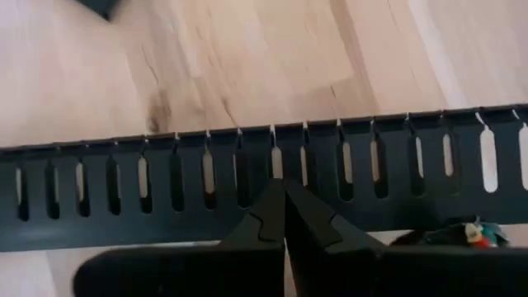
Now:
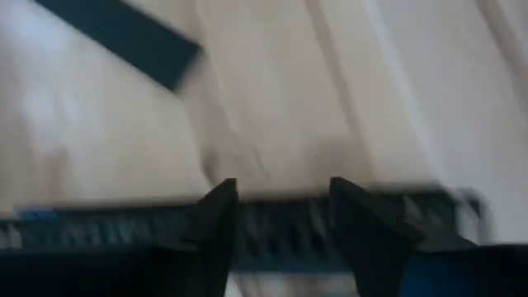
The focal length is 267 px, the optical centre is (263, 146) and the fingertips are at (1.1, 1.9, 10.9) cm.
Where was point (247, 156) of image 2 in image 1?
[213, 107]
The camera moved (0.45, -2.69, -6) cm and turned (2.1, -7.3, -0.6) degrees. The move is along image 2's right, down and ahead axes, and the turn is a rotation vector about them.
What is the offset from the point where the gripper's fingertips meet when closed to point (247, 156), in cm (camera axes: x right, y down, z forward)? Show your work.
Same point in image 1: (213, 107)
Lens distortion: small
Without the rotation = (213, 107) rotated by (-2.1, 7.3, 0.6) degrees = (248, 117)
Shift in y = 117 - 156 = -39 px
Pixels from centre = 117 - 146 = -29 px
Depth = (focal length × move down - pixels from centre × move ahead) / shift = (267 × (-2.69) - (-29) × (-6)) / (-39) = (-718.23 - 174) / (-39) = -892.23 / (-39) = 22.9 cm
Right of the camera = (x - centre x) × depth / focal length = (247 - 263) × 22.9 / 267 = -1.4 cm
Down from the camera = (y - centre y) × depth / focal length = (156 - 146) × 22.9 / 267 = 0.9 cm
Offset = (right, down, depth) - fingertips = (-1.4, 0.9, 22.9) - (1.1, 1.9, 10.9) = (-2.5, -1.0, 12.0) cm
Between the fingers? no
